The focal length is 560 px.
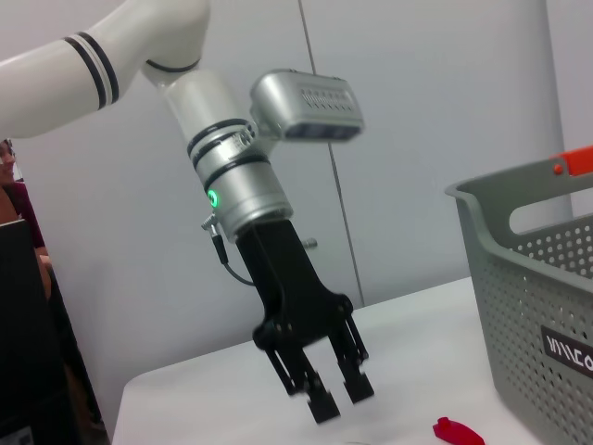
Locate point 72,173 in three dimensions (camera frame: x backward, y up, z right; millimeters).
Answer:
(-737, 67, -298)

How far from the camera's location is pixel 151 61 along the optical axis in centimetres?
48.0

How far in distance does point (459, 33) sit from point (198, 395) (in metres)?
0.60

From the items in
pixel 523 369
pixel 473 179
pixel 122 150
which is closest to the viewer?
pixel 523 369

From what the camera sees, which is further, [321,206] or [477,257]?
[321,206]

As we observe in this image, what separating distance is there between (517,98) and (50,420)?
780 mm

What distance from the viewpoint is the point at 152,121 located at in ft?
2.44

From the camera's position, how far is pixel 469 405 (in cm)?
50.6

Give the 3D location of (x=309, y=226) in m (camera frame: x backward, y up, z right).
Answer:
(-0.812, -0.002, 0.010)

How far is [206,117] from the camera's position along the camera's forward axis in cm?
46.7

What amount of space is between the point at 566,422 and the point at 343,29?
571 mm

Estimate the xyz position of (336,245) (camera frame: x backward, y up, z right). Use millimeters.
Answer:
(-824, -29, 51)

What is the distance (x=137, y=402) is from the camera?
673 millimetres

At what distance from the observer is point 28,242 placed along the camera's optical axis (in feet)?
2.21

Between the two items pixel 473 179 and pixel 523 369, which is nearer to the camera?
pixel 523 369

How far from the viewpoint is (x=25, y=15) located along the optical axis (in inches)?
27.31

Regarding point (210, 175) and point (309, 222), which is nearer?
point (210, 175)

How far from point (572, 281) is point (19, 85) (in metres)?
0.39

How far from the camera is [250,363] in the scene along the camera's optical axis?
2.298 ft

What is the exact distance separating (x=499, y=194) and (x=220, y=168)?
0.829ft

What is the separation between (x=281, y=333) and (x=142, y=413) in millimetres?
321

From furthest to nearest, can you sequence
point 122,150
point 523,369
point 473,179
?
point 122,150 → point 473,179 → point 523,369

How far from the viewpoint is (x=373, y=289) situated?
2.772 feet
